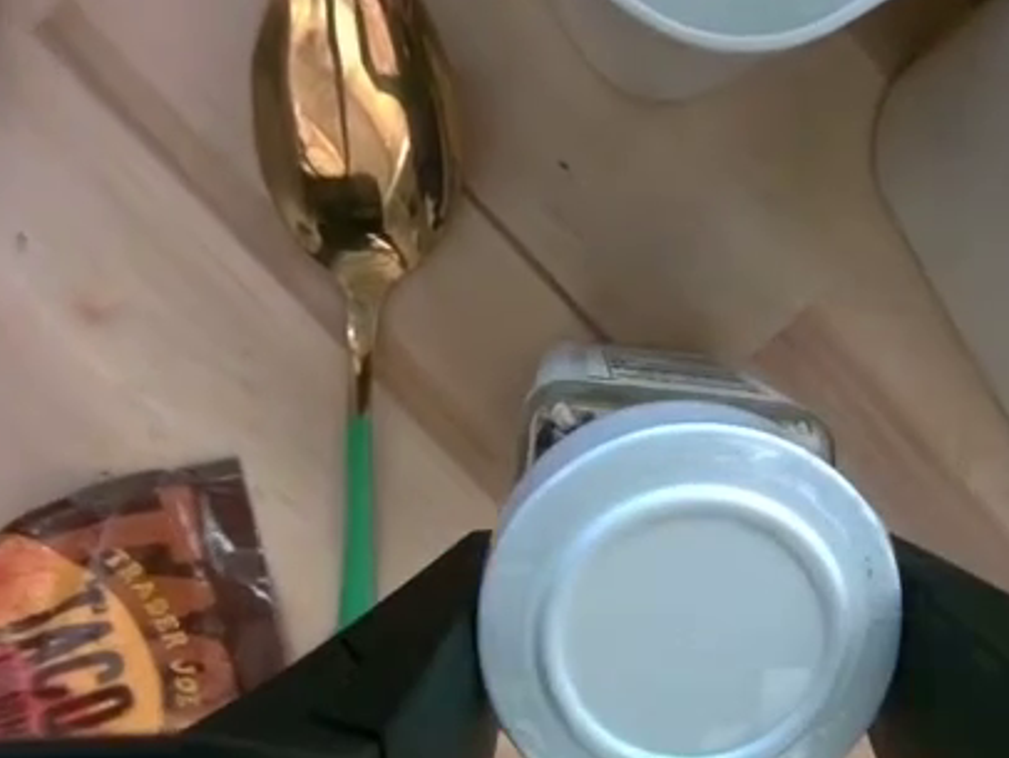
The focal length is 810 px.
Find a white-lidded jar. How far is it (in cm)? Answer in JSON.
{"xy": [692, 610], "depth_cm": 8.1}
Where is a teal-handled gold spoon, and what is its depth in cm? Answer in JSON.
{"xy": [349, 65], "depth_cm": 14.3}
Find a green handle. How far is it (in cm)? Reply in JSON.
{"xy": [359, 567], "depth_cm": 19.2}
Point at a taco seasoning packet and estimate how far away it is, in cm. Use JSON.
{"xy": [100, 630], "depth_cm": 18.6}
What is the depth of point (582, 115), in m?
0.177
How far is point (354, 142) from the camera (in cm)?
14.9
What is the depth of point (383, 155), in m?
0.151
